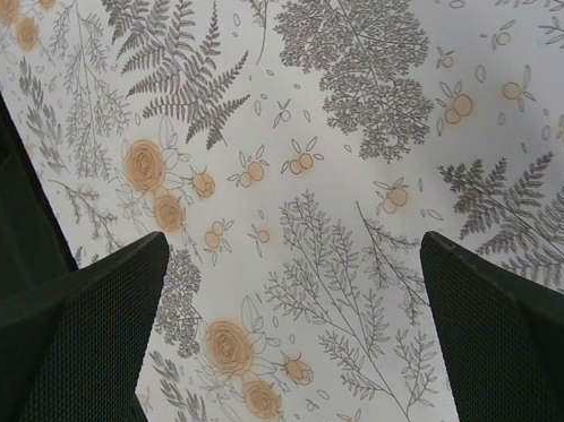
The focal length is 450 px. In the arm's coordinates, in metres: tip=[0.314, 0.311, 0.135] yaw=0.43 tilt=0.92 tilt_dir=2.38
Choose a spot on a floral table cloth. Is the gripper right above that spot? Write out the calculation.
Floral table cloth: at (295, 91)
Going straight down, the gripper lands at: (385, 211)
Error right in the image ≈ -0.057 m
Error up in the image ≈ 0.072 m
Image right, in the arm's axes = (cos(yaw), sin(yaw)) = (cos(0.43), sin(0.43)) = (0.909, 0.417)
Image up, in the arm's axes = (-sin(yaw), cos(yaw)) = (-0.417, 0.909)
Move = error right × image right + error up × image up = -0.057 × (0.909, 0.417) + 0.072 × (-0.417, 0.909) = (-0.082, 0.042) m
Goal = tip + move = (0.314, 0.311) + (-0.082, 0.042) = (0.232, 0.353) m
Length of the move = √((-0.082)² + 0.042²) = 0.092 m
Lined up (within 0.02 m)? 0.092 ≥ 0.02, so no
